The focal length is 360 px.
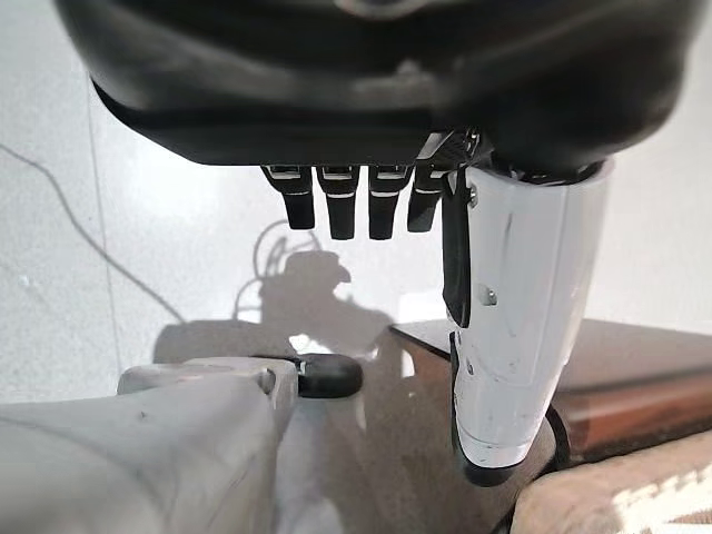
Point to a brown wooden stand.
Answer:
(633,391)

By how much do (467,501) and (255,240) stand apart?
1.698ft

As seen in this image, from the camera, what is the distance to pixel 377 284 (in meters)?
0.58

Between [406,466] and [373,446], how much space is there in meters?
0.06

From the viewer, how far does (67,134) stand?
538 millimetres

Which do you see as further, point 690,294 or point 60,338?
point 690,294

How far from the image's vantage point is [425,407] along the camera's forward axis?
56.5cm

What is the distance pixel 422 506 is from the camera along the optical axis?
0.54m

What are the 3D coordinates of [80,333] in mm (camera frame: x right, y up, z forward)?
(-395, -98, 500)

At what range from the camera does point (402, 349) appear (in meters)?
0.57

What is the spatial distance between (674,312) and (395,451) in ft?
1.90

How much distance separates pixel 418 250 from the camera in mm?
604

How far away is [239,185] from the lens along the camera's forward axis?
57.1 centimetres

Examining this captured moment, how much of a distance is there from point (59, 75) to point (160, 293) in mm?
375

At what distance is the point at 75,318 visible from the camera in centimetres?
50.2

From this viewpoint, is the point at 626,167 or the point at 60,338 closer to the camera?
the point at 60,338

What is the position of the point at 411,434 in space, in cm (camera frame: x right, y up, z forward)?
(6.9, -26.4, 55.6)
